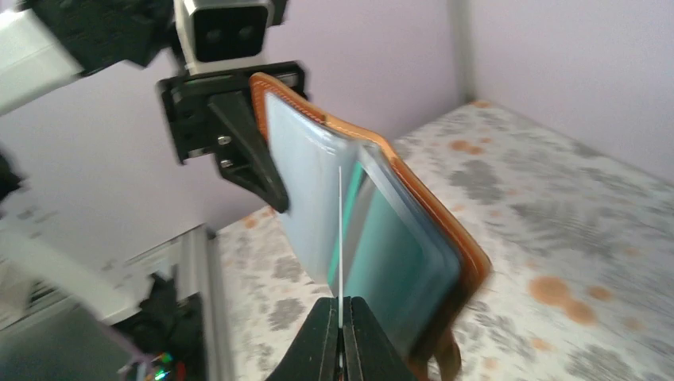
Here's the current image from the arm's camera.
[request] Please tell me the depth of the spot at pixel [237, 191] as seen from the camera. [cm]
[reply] Somewhere near 79.5 centimeters.
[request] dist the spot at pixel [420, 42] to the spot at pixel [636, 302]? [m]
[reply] I get 0.607 meters.
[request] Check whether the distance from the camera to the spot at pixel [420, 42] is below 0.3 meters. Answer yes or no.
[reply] no
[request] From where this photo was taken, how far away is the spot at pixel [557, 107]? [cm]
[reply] Close to 63.7 centimeters.
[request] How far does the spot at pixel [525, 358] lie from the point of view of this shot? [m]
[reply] 0.402 meters.
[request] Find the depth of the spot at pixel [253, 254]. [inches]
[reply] 26.9 inches.
